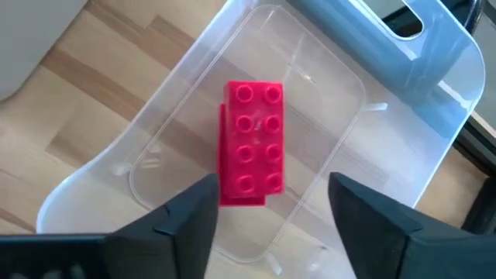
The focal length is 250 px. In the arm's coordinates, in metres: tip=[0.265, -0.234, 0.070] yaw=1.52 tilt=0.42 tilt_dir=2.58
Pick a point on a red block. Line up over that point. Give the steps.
Red block: at (249, 143)
Where the gripper would land: (267, 177)
Offset right in the picture ≈ -0.009 m
Offset up in the picture ≈ 0.017 m
Picture right, in the arm's axes = (cos(yaw), sin(yaw)) = (cos(1.52), sin(1.52)) = (0.051, 0.999)
Picture up, in the arm's axes = (-sin(yaw), cos(yaw)) = (-0.999, 0.051)
Move = offset right × picture right + offset up × picture up = -0.009 × (0.051, 0.999) + 0.017 × (-0.999, 0.051) = (-0.017, -0.008) m
New position = tip + move = (0.265, -0.234) + (-0.017, -0.008) = (0.248, -0.242) m
Distance to move = √((-0.017)² + (-0.008)²) = 0.019 m
Lined up before moving (within 0.02 m)? 0.019 < 0.02, so yes
